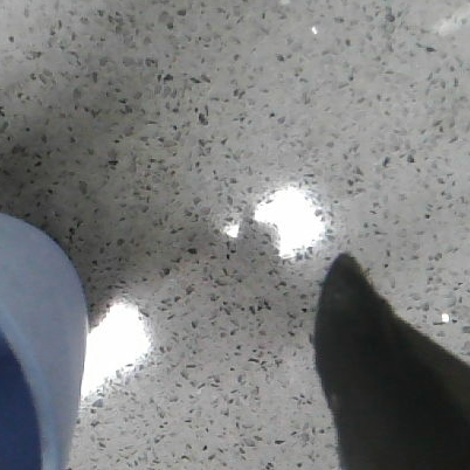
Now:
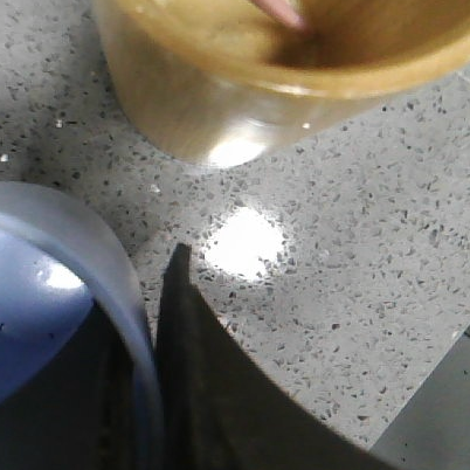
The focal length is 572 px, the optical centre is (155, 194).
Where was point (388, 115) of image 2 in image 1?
out of view
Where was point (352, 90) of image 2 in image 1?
moved
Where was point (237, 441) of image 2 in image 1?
on the gripper
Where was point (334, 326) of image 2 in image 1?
out of view
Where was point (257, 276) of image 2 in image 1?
out of view
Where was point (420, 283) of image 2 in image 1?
out of view
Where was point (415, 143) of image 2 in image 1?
out of view
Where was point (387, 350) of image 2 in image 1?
out of view
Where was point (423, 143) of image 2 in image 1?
out of view
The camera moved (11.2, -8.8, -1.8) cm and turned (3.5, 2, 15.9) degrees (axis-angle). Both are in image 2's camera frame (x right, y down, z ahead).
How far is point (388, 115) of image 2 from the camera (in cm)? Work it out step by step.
Match in image 1: out of view, so can't triangulate
Depth ≈ 21.4 cm
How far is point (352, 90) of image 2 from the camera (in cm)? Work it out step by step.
Match in image 1: it moved, so can't triangulate
Depth ≈ 8.5 cm
